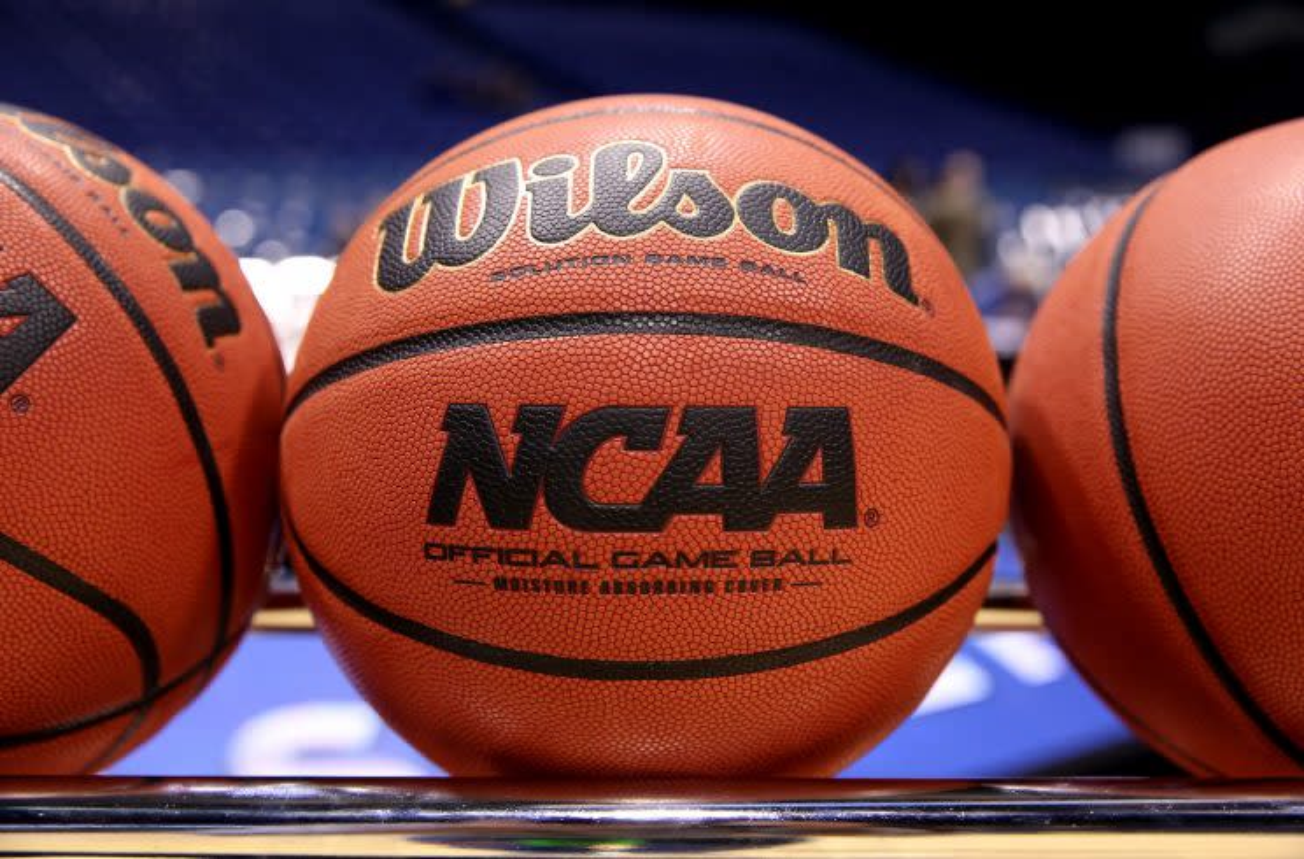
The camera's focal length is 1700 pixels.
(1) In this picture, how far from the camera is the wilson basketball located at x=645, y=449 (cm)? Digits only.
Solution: 54.1
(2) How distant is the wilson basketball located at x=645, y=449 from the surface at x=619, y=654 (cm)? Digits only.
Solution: 6.8
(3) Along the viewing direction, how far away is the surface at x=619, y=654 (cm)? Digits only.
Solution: 55.1
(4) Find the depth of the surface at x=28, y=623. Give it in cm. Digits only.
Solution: 55.9
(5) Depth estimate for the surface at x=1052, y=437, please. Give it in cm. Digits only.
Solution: 63.0
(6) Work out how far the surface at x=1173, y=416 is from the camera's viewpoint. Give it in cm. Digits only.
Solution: 58.4
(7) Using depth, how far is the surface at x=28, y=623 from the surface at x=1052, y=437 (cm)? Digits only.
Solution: 36.5
